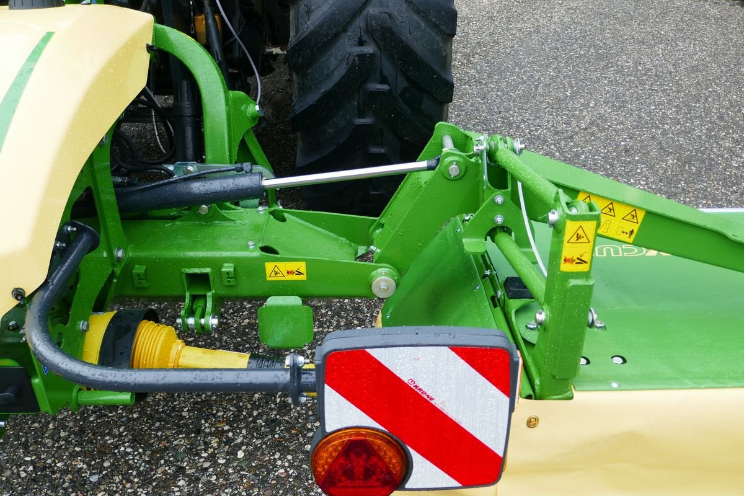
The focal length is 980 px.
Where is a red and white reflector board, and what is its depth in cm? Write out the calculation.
Pixel: (428, 407)
Edge pixels: (323, 374), (507, 431)
Span in pixels = sqrt((507 - 323)**2 + (431 - 374)**2) = 193 px
Real span ~ 34.3 cm
Depth = focal length * real span / span in pixels = 980 * 34.3 / 193 = 174.2 cm
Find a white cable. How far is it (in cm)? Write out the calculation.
Pixel: (529, 229)
Edge pixels: (516, 181), (544, 276)
Span in pixels = sqrt((544 - 516)**2 + (276 - 181)**2) = 99 px
Real span ~ 22.1 cm
Depth = focal length * real span / span in pixels = 980 * 22.1 / 99 = 218.8 cm
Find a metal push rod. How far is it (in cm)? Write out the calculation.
Pixel: (241, 186)
Edge pixels: (118, 199), (438, 163)
Span in pixels = sqrt((438 - 118)**2 + (199 - 163)**2) = 322 px
Real span ~ 83.2 cm
Depth = focal length * real span / span in pixels = 980 * 83.2 / 322 = 253.2 cm
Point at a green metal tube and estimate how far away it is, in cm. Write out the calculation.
Pixel: (521, 265)
Edge pixels: (498, 232), (544, 299)
Span in pixels = sqrt((544 - 498)**2 + (299 - 232)**2) = 81 px
Real span ~ 18.1 cm
Depth = focal length * real span / span in pixels = 980 * 18.1 / 81 = 219.0 cm
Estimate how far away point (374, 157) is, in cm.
299.7
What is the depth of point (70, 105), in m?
2.08
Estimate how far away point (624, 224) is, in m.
2.29
